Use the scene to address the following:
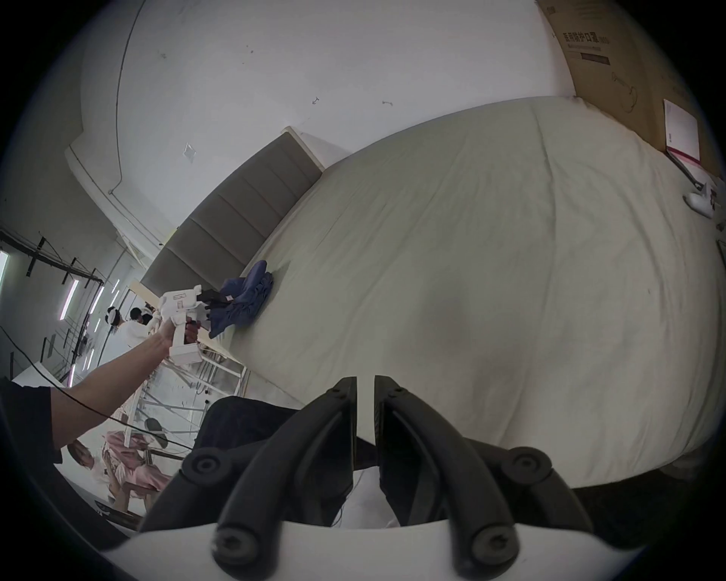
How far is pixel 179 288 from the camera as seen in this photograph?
0.618 m

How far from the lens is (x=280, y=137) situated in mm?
973

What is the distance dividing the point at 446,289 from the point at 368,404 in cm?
16.1

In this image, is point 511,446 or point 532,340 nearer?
point 511,446

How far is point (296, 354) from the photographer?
1.080ft

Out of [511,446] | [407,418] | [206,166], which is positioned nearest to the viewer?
[407,418]

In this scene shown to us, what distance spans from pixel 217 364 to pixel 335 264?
1368mm

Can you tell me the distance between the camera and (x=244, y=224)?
0.846m

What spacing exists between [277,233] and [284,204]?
239 mm

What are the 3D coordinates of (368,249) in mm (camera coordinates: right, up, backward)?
(11, 76, -389)

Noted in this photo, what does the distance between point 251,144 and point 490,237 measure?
5.507ft

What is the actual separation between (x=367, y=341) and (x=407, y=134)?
947 mm

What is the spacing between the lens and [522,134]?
13.54 inches

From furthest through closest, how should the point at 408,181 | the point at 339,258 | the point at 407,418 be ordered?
the point at 408,181, the point at 339,258, the point at 407,418

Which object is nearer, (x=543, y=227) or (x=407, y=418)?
(x=407, y=418)

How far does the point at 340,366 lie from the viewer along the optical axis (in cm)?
26.7

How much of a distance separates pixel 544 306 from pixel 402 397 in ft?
0.614

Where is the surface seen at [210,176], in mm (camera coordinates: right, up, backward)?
(-1494, 1118, -1555)

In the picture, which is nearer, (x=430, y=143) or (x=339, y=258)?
(x=339, y=258)

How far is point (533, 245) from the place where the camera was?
207mm

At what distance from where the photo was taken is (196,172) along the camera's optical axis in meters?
1.533

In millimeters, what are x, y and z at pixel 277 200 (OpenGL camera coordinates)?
(-433, 458, -976)

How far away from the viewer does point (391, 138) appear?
87.9 centimetres
